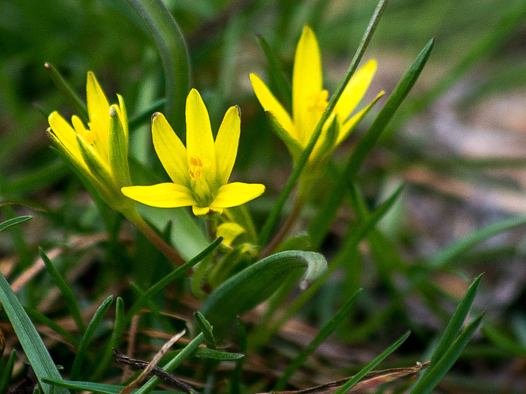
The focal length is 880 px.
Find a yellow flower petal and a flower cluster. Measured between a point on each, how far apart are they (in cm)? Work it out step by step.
Yellow flower petal: pixel (307, 86), depth ≈ 14.3 cm
Flower cluster: pixel (206, 146), depth ≈ 13.4 cm
Gap in the image plane ≈ 1.9 cm
Depth gap = 14.3 − 13.4 = 0.9 cm
Distance = √(gap in the image plane² + depth gap²) = √(1.9² + 0.9²) = 2.1 cm
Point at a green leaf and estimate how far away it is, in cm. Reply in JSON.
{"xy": [52, 393], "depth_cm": 13.7}
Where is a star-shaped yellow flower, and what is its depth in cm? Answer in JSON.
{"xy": [315, 105], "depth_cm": 14.2}
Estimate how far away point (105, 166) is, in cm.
13.4
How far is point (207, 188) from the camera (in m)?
0.14
